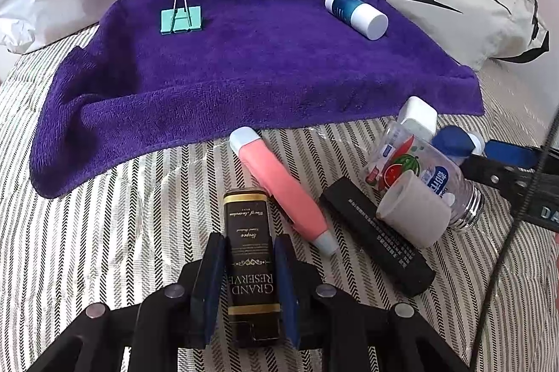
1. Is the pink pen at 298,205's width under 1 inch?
Yes
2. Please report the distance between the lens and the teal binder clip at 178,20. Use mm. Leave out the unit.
221
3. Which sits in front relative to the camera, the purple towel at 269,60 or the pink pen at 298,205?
pink pen
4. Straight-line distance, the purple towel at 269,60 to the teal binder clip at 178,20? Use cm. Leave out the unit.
11
